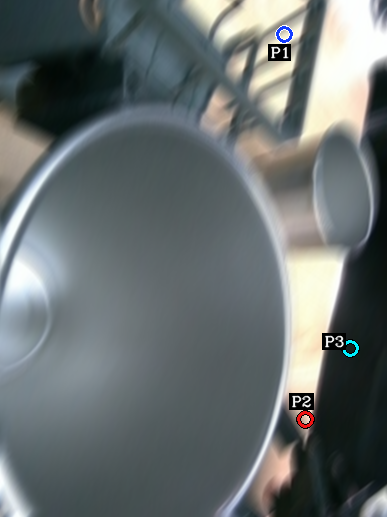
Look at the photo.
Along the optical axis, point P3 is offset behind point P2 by 77.0 centimetres.
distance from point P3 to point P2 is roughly 87.5 centimetres
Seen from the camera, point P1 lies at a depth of 33.3 centimetres.
